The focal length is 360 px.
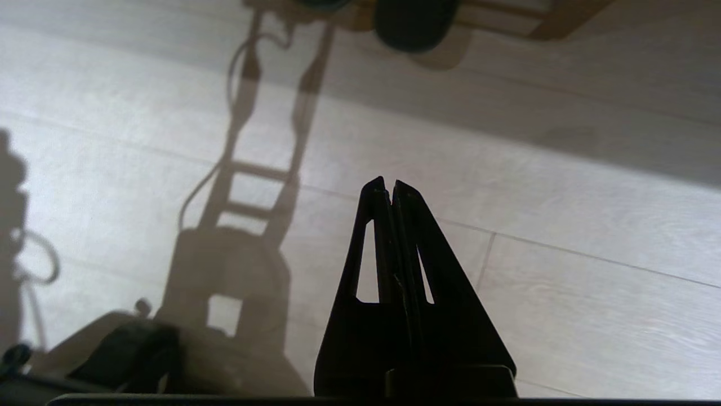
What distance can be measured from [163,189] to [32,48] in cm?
27.2

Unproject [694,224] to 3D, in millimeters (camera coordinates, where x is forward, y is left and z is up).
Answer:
(465, -432, -25)

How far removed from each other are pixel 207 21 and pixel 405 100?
290 millimetres

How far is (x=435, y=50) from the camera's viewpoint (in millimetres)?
466

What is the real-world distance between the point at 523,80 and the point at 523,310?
1.008 feet

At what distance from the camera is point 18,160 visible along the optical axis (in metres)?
0.54

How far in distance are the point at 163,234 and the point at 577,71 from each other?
2.001 feet

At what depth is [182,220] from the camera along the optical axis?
1.743 ft

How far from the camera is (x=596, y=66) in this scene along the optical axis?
448 mm

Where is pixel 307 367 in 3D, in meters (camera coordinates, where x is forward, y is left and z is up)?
(0.541, 0.081, -0.244)

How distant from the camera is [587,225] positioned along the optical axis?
477 millimetres

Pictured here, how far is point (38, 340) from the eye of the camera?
0.58m

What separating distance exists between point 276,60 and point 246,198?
0.634 ft

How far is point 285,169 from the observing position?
50.6 centimetres

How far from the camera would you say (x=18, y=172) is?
1.790 feet

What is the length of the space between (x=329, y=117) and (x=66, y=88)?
0.39 meters

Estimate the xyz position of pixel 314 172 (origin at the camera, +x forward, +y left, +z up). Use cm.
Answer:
(50.3, 6.6, 4.5)

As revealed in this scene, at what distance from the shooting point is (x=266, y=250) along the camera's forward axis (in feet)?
1.72
